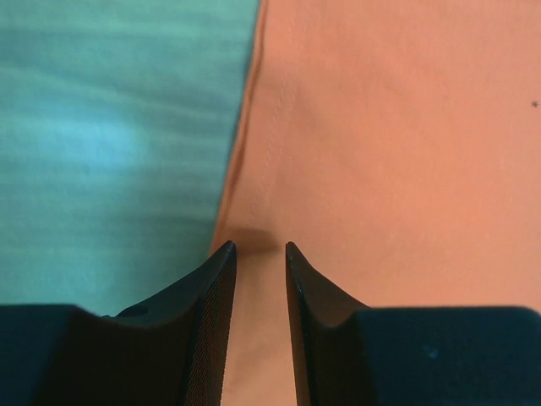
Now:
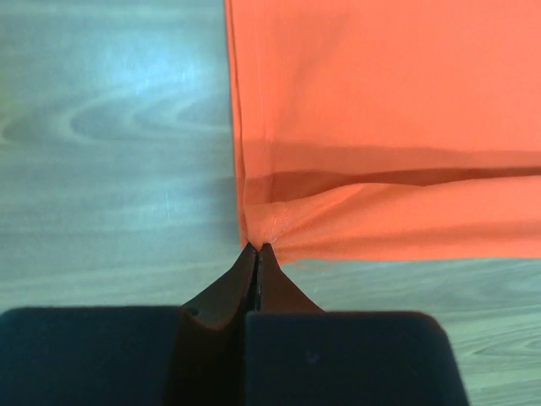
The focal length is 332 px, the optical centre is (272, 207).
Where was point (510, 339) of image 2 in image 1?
out of view
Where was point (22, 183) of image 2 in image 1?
out of view
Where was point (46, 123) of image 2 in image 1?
out of view
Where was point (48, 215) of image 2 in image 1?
out of view
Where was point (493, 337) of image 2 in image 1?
out of view
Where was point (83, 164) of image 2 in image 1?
out of view
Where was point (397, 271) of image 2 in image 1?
out of view
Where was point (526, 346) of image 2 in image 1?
out of view
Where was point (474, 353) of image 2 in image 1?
out of view
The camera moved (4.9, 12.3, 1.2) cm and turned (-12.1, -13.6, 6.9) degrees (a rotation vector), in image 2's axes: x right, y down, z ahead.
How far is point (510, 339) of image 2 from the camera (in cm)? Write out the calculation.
In image 1: out of view, so can't triangulate
Depth by eye ~ 27.2 cm
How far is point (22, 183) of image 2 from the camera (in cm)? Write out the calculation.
In image 1: out of view, so can't triangulate
Depth by eye ~ 18.5 cm
